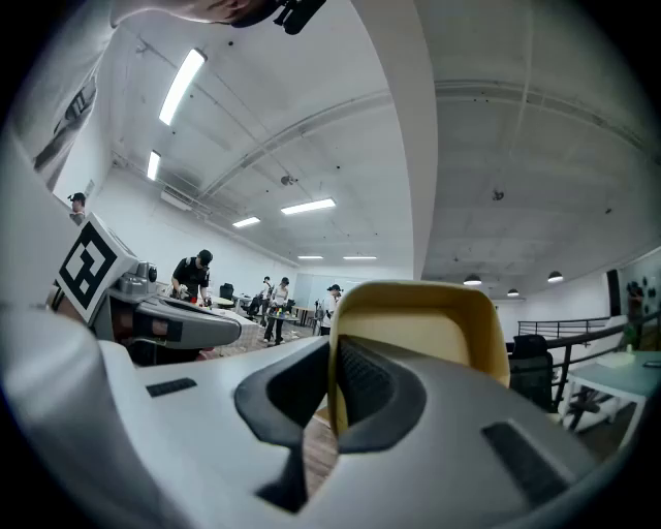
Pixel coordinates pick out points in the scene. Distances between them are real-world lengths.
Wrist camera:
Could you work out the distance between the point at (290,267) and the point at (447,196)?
6.19 m
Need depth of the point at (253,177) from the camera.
3.20 m
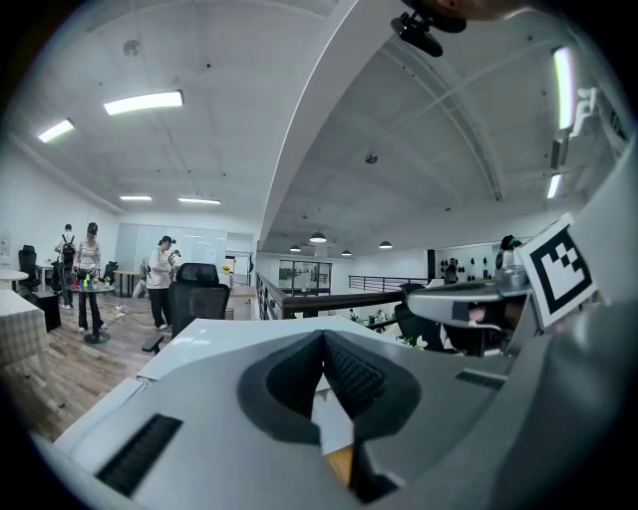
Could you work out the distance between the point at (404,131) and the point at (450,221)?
4.19 m
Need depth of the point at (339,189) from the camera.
3.78 m
